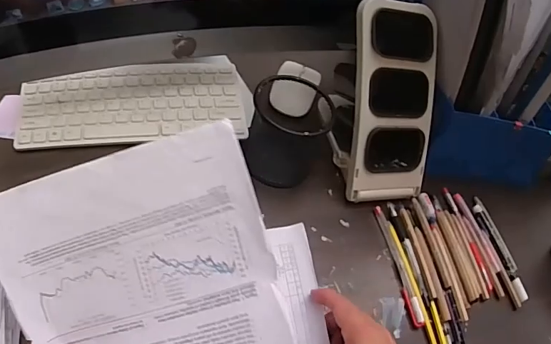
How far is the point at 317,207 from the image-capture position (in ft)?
1.679

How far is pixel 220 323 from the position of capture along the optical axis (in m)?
0.304

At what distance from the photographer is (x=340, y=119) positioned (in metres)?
0.564

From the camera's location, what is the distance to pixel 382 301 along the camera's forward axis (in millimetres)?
456

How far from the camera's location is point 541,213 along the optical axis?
0.622 meters

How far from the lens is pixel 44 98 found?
1.614ft

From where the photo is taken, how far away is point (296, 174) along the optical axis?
1.744ft

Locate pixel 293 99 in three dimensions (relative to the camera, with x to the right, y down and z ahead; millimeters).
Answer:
(26, -94, 578)

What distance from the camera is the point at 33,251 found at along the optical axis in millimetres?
292

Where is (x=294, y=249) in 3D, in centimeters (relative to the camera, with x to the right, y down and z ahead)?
(2.1, 8.0, 45.5)

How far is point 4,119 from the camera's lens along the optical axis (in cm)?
46.9

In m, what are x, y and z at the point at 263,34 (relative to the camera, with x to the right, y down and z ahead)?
(-0.009, -0.206, 0.643)
